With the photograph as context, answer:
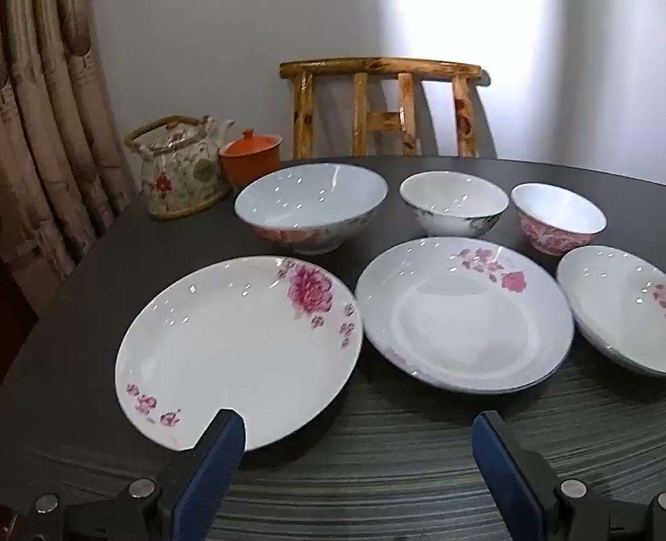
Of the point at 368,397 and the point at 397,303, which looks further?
the point at 397,303

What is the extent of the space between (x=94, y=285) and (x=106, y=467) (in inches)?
9.86

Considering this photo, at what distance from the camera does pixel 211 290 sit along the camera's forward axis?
300mm

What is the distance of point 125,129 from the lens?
2.631 feet

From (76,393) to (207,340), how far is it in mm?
130

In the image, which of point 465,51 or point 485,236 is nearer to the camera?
point 485,236

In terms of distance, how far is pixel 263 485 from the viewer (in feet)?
0.57

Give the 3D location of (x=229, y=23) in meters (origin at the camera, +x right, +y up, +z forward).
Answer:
(-0.232, 0.543, 0.639)

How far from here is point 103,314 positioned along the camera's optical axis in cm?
31.7

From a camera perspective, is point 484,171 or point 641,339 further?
point 484,171

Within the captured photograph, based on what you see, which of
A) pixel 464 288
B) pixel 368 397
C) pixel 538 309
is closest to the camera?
pixel 368 397

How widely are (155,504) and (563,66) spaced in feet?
2.95

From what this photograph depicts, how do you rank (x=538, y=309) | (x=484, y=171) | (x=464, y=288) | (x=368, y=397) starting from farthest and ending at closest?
(x=484, y=171) > (x=464, y=288) > (x=538, y=309) > (x=368, y=397)

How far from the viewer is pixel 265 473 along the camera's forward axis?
0.18 metres

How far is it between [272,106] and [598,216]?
2.217ft

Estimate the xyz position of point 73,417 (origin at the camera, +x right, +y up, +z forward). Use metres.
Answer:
(-0.207, -0.106, 0.215)

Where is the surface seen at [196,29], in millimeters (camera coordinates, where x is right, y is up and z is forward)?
(-312, 550, 648)

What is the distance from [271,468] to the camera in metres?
0.18

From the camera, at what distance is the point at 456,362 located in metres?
0.23

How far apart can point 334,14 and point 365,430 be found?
749 millimetres

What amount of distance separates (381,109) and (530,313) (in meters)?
0.59

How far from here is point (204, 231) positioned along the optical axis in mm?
429

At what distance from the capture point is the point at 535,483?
0.06 meters
